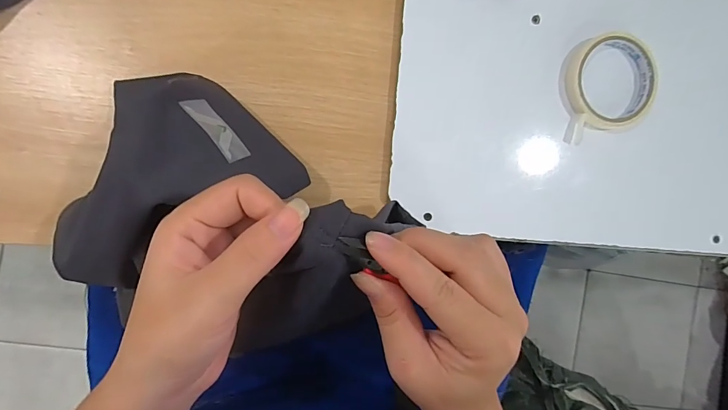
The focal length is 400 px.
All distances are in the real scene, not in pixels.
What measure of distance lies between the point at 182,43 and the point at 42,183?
16.7 centimetres

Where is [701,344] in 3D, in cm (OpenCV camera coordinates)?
(111.1, 45.8, 131.1)

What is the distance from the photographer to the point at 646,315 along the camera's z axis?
1.274 m

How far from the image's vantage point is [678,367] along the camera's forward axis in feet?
4.253

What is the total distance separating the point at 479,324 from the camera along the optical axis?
0.611 ft

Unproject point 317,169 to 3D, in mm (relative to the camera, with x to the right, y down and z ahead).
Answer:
(-43, -33, 365)

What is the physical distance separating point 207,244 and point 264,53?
0.227 metres

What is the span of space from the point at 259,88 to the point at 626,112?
0.358 metres

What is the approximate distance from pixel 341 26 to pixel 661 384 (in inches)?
60.36

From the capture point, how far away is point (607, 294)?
124.8cm

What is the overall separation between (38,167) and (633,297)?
1.500 metres

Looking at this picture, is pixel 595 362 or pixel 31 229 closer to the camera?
pixel 31 229

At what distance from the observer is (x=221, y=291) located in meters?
0.171

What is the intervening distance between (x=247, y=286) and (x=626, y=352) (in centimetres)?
145.1

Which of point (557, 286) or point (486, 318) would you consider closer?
point (486, 318)

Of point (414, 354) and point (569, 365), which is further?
point (569, 365)

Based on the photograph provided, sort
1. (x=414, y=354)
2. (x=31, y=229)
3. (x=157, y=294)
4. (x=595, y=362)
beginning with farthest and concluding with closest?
1. (x=595, y=362)
2. (x=31, y=229)
3. (x=414, y=354)
4. (x=157, y=294)

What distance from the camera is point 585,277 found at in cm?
123.5

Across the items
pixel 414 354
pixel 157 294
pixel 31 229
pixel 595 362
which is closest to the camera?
pixel 157 294

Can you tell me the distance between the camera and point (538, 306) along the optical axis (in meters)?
1.274

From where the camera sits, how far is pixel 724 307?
51.16 inches

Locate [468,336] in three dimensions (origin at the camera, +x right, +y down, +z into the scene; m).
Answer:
(0.049, 0.062, 0.188)

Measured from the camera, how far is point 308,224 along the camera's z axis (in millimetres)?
184
